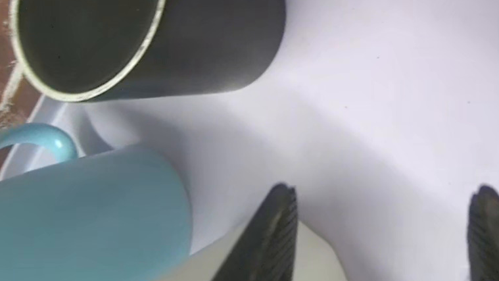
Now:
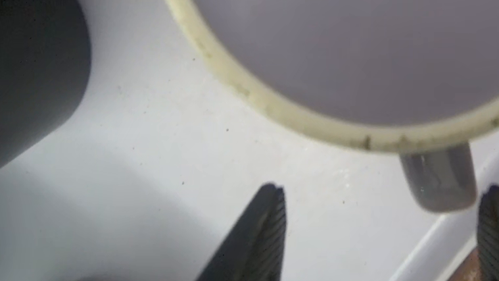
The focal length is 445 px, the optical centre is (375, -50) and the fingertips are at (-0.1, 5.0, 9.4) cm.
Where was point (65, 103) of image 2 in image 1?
[264, 54]
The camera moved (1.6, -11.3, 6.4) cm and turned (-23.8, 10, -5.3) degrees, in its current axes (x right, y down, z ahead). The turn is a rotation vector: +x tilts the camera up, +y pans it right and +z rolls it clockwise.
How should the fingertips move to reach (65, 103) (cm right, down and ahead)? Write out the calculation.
Match in image 1: (264, 54)
Lens distortion: small
With the camera's turn undone = (264, 54) rotated by (23.8, -10, 5.3) degrees = (176, -149)
Disparity in y = -149 - 103 = -252 px
Pixels from centre = -149 - (-50) = -99 px
Depth = (focal length * move down - pixels from centre * move ahead) / disparity = (445 * (-11.3) - (-99) * 6.4) / (-252) = (-5028.5 - (-633.6)) / (-252) = -4394.9 / (-252) = 17.4 cm
Right of the camera: about -12.1 cm
Down from the camera: about 5.6 cm
Offset = (right, down, depth) - fingertips = (-12.1, 5.6, 17.4) - (-0.1, 5.0, 9.4) = (-12.0, 0.6, 8.0) cm
Is that point where the fingertips would close? no
